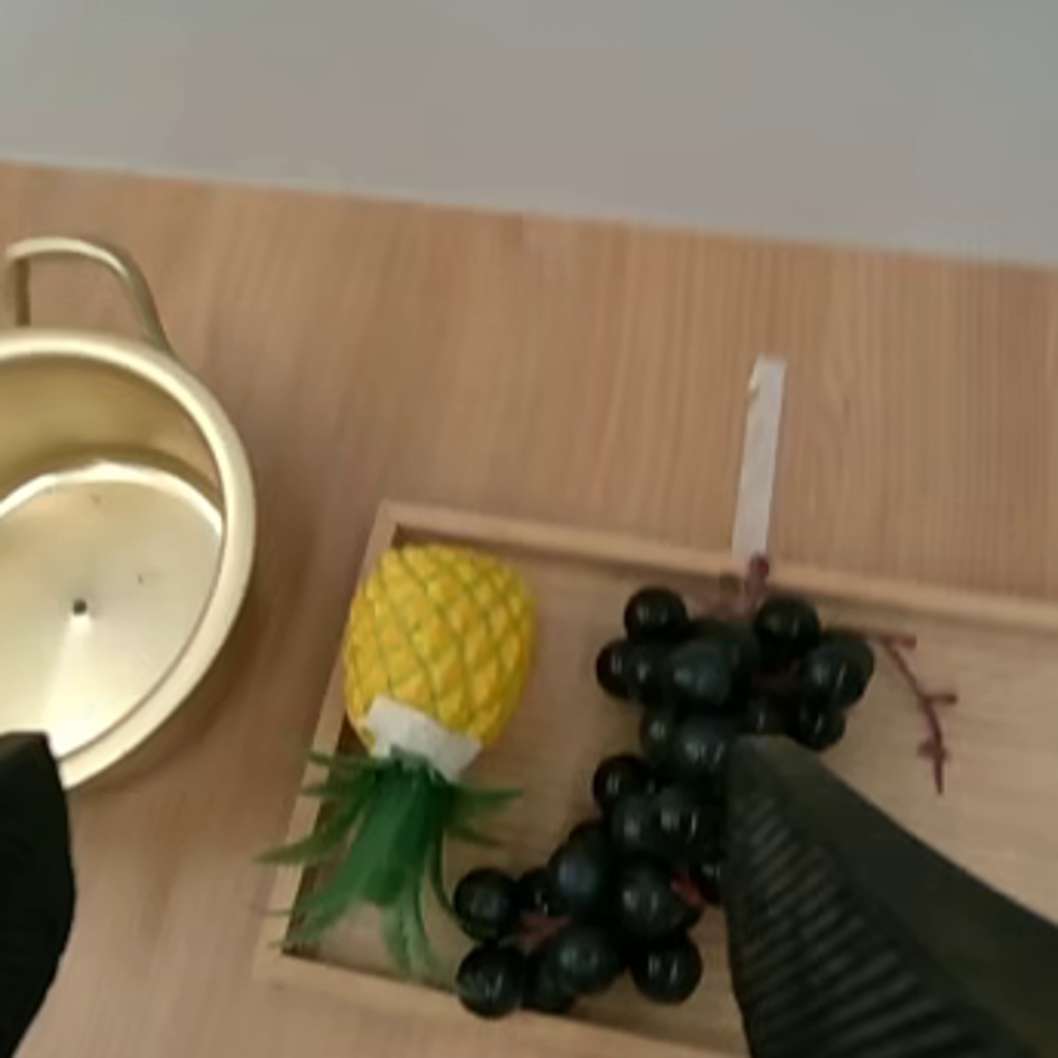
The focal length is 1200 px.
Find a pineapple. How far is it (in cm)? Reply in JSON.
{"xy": [444, 619], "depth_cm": 35.7}
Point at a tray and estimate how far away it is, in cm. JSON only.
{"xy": [1047, 810], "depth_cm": 37.2}
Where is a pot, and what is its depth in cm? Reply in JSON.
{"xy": [13, 542], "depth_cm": 44.5}
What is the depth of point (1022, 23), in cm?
36.6
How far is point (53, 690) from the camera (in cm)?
42.0
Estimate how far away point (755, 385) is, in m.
0.458
